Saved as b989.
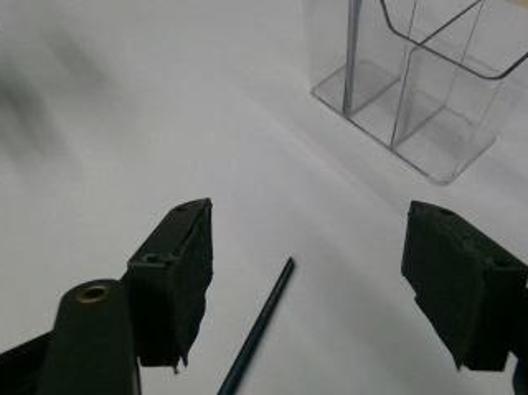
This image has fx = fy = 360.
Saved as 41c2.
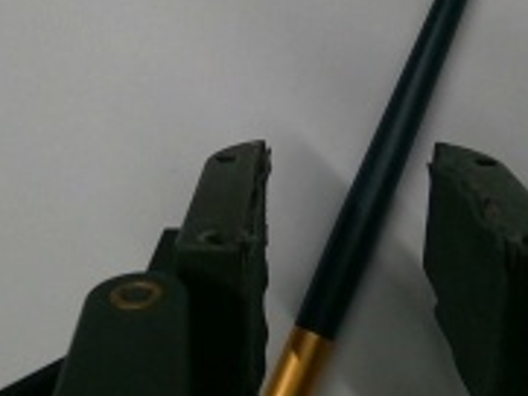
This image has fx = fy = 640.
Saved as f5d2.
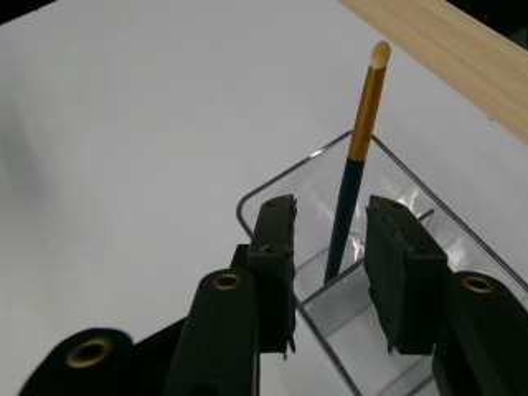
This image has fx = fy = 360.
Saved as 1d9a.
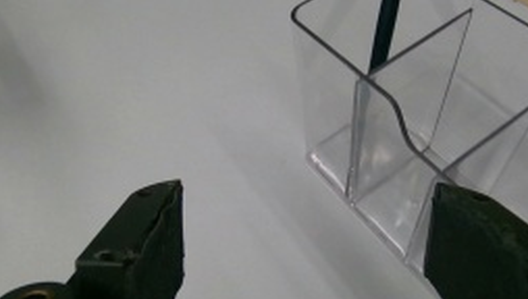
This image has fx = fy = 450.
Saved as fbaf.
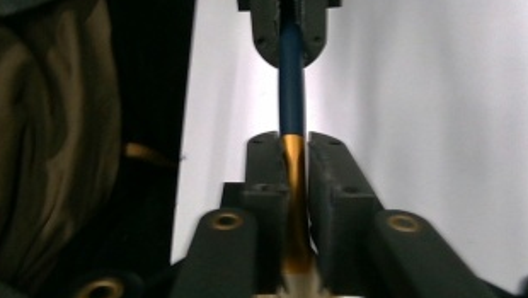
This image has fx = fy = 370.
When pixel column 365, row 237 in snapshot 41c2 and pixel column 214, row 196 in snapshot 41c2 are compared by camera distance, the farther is pixel column 365, row 237 in snapshot 41c2.
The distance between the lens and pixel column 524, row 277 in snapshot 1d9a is 67 millimetres.
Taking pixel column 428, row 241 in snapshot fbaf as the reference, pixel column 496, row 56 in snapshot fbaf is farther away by 140 millimetres.
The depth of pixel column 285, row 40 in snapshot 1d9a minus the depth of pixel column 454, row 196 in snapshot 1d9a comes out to 238 millimetres.
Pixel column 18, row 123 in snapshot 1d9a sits 322 millimetres from the camera.
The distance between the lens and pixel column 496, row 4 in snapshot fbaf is 211 millimetres.
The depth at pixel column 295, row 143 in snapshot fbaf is 101 millimetres.
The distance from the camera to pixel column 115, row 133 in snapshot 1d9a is 301 millimetres.
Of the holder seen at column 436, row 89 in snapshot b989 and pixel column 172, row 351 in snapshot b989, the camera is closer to pixel column 172, row 351 in snapshot b989.
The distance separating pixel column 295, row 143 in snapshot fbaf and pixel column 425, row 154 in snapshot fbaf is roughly 125 millimetres.
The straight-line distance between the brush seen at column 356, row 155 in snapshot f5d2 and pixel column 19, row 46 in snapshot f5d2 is 414 millimetres.
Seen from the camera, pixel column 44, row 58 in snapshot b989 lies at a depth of 380 millimetres.
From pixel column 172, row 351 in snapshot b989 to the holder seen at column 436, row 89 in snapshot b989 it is 168 millimetres.
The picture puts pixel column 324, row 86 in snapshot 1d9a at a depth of 192 millimetres.
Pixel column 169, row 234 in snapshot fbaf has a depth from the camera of 307 millimetres.
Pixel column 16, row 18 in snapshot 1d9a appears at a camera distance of 393 millimetres.
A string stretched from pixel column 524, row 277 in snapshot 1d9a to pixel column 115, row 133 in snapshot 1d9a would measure 274 millimetres.
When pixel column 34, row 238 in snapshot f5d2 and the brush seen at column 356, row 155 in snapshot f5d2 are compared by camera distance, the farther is pixel column 34, row 238 in snapshot f5d2.
